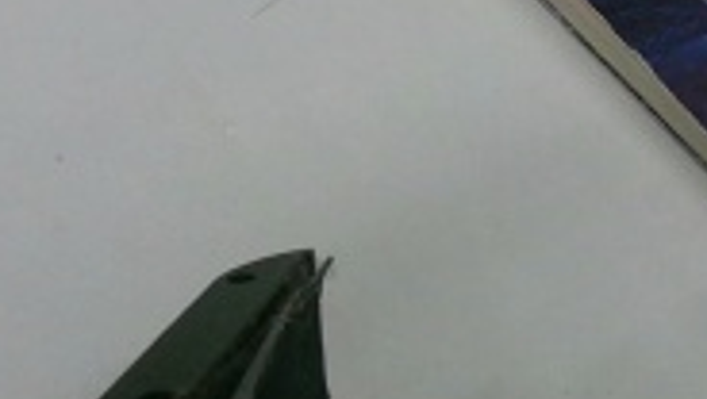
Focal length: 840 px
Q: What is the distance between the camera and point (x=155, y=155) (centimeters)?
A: It's roughly 16.7 cm from the lens.
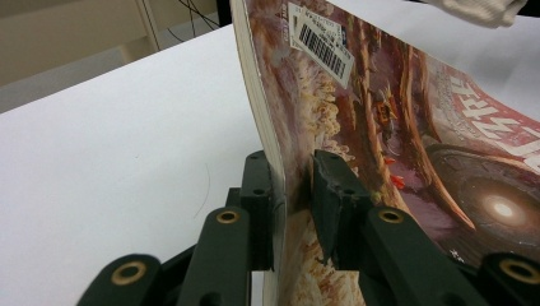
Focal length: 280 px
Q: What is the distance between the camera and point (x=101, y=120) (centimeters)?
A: It's roughly 28.2 cm from the lens.
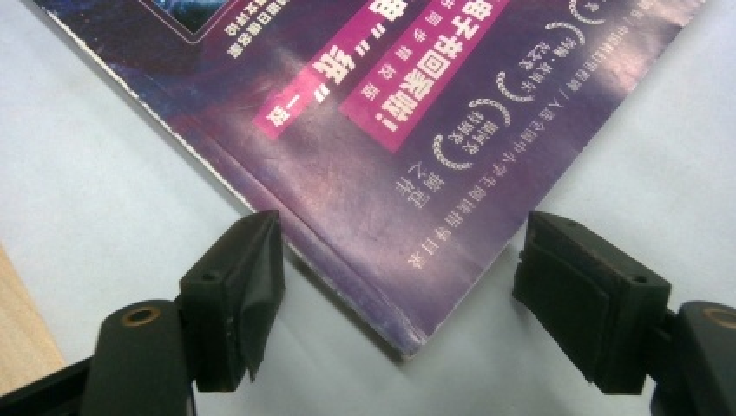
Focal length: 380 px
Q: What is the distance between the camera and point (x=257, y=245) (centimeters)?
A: It's roughly 7.5 cm from the lens.
